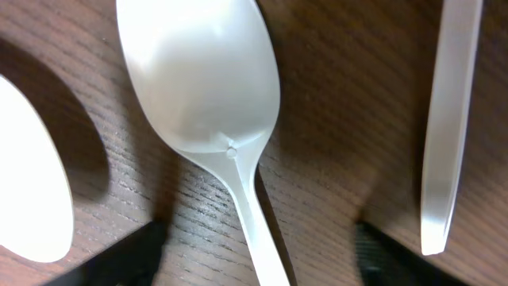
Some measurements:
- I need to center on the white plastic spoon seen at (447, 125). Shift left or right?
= right
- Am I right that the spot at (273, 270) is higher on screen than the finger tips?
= no
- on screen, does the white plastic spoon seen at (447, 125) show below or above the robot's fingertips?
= above
